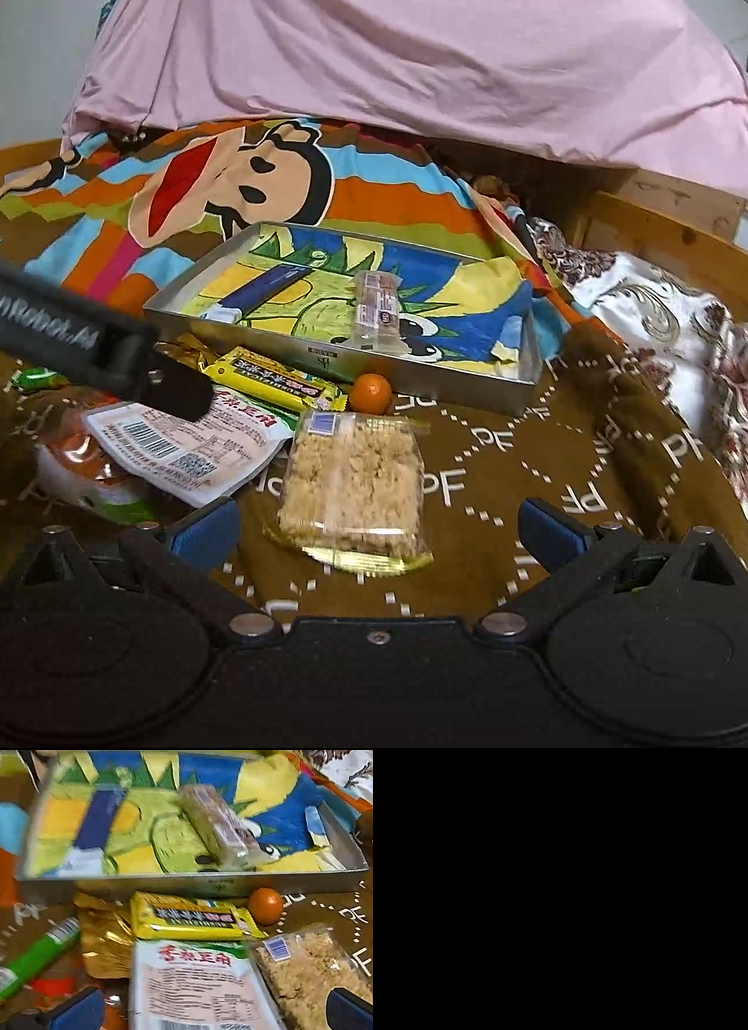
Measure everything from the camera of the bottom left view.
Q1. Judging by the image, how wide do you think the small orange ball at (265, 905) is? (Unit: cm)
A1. 3.4

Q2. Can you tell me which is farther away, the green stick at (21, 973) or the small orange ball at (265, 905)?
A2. small orange ball

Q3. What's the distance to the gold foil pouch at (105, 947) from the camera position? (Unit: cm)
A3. 24.0

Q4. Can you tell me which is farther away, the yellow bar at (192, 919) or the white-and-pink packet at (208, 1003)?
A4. yellow bar

